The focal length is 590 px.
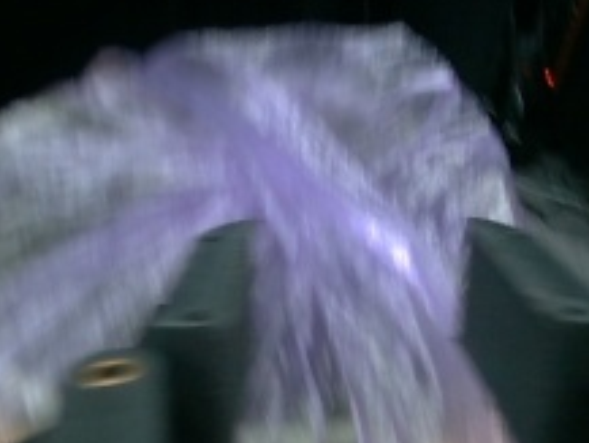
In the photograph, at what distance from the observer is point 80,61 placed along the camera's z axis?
1.395m

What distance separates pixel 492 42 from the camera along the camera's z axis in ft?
4.878

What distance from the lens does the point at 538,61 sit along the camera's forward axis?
1921 millimetres

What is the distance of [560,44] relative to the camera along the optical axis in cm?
191.6

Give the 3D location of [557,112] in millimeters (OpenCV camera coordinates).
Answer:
(894, -369, 1976)

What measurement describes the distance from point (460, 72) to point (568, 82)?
582mm

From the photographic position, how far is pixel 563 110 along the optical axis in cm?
195.4

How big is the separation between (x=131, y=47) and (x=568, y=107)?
1386 mm

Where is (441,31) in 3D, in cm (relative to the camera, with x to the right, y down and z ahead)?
(38.4, -49.8, 153.3)

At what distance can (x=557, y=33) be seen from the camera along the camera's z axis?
1.906m

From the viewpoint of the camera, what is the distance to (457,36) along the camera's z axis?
1.520 m

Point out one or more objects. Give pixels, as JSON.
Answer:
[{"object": "bag", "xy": [278, 139]}]

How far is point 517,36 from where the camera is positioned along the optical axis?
1.817 m
